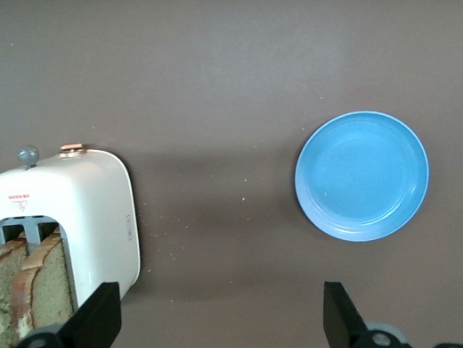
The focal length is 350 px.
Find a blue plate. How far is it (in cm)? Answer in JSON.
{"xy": [361, 169], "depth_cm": 52.6}
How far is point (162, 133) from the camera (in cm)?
53.2
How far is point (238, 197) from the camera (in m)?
0.546
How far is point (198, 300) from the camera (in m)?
0.575
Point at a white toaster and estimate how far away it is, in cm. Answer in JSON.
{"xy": [77, 190], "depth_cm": 39.3}
